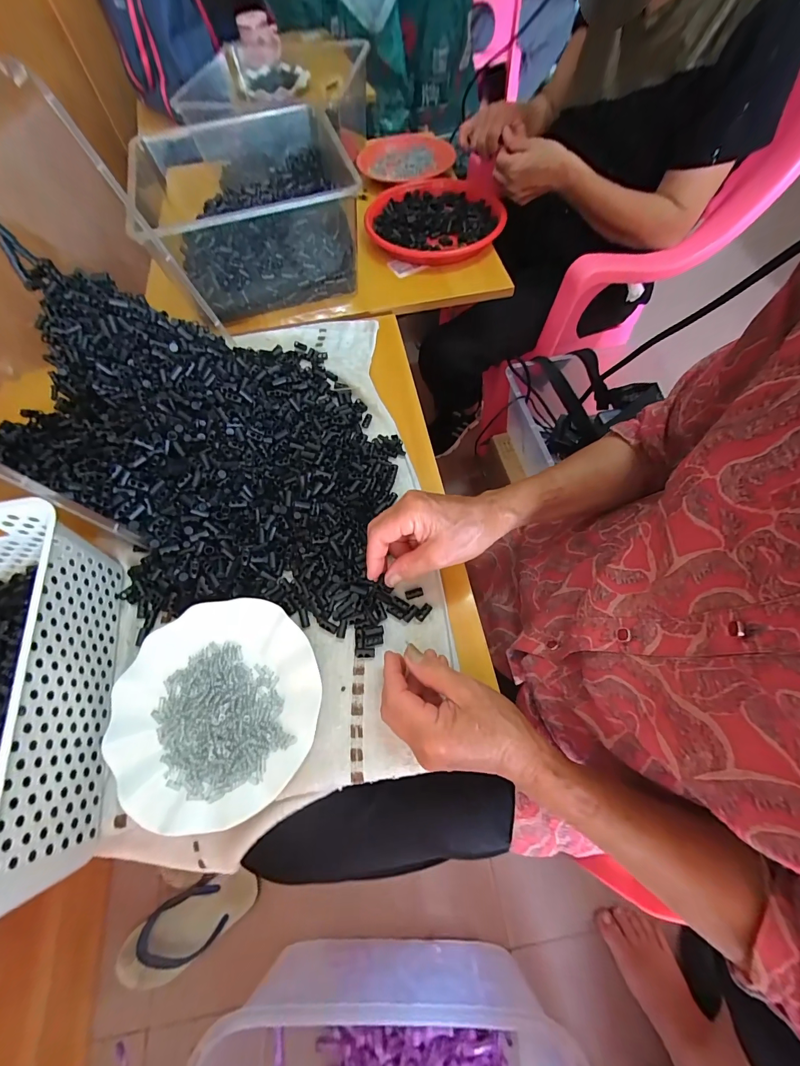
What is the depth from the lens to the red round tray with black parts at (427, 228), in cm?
70.3
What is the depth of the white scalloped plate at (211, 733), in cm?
35.2
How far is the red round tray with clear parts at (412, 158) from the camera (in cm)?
84.6
